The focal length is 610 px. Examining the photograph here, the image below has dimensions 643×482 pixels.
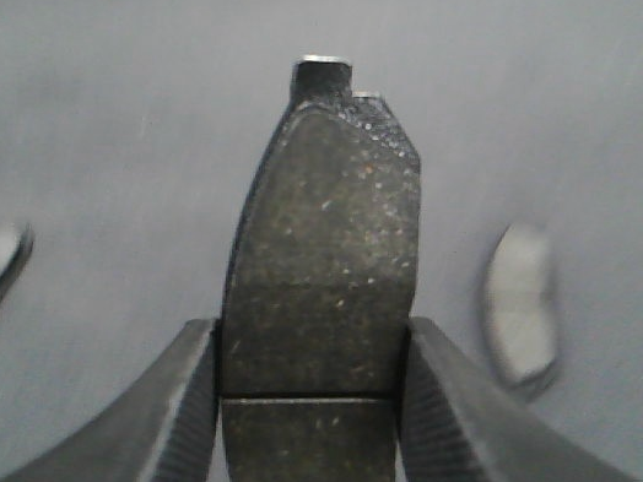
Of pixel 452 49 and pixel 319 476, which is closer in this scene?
pixel 319 476

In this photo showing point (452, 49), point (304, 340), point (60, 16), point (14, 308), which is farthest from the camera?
point (60, 16)

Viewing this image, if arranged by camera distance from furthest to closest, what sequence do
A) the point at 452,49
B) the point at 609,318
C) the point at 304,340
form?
the point at 452,49 > the point at 609,318 > the point at 304,340

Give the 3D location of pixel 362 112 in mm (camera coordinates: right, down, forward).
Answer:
(9, -27, 127)

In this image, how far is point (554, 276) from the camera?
15.09 inches

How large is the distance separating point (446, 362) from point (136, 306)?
0.350 m

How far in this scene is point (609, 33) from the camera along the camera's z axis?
1.646ft

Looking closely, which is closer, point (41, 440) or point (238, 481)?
point (238, 481)

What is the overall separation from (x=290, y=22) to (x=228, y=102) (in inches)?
4.59

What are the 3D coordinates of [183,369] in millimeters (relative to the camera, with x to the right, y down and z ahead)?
(-21, 20, 95)

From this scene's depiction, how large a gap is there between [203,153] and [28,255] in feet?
0.501

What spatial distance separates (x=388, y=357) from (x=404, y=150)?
0.043 meters

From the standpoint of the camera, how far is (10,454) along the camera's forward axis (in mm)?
372

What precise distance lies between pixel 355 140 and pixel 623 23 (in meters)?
0.481

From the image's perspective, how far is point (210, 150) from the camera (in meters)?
0.492

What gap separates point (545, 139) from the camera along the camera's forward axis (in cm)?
44.7

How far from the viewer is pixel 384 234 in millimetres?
122

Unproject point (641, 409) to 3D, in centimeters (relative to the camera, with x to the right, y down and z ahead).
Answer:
(17.0, 8.9, 33.3)

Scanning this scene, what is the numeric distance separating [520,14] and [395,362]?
0.495 m

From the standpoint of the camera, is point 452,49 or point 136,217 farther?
point 452,49

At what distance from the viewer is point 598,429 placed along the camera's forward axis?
1.084 ft

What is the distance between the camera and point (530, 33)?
0.516 meters

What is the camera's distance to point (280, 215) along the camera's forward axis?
0.121 metres
